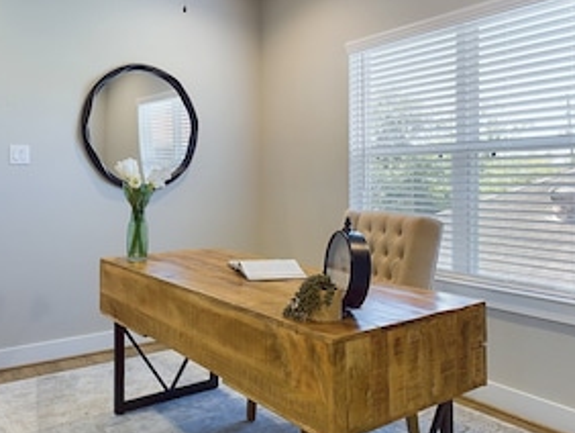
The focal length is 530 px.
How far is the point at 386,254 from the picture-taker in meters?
2.52

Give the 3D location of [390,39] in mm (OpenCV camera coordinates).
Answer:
(595, -1092, 3294)

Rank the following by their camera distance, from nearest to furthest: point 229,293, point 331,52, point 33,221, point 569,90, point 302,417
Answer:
point 302,417 → point 229,293 → point 569,90 → point 33,221 → point 331,52

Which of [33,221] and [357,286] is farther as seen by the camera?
[33,221]

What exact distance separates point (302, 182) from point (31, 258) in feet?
6.41

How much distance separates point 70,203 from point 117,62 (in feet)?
3.32

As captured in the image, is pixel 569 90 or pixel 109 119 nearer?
pixel 569 90

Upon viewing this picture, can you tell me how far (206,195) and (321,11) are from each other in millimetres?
1571

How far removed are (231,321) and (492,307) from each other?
5.71 ft

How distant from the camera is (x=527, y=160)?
277 cm

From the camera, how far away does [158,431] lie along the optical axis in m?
2.44

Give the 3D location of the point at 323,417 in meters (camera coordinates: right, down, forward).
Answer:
(0.07, 0.48, 1.40)

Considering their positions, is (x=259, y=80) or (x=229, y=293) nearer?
(x=229, y=293)

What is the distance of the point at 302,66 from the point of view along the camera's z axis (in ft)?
12.9

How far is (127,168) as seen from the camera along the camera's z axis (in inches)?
91.2

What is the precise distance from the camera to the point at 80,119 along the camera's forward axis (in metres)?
3.28

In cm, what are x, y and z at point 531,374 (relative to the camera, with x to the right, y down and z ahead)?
(110, 71, 283)

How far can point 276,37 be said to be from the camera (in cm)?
413

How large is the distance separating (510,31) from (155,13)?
88.9 inches

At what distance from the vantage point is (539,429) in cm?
277

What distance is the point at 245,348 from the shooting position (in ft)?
5.34

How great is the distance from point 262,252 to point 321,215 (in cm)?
73

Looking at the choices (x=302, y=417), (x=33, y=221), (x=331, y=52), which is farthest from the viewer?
(x=331, y=52)
